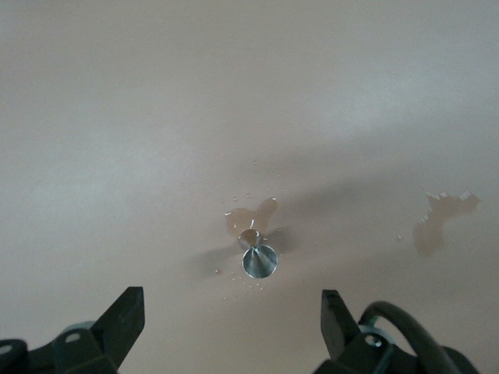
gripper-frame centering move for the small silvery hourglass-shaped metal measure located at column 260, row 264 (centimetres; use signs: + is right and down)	[2.2, 6.3]
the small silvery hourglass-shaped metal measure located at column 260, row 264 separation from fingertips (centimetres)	25.9
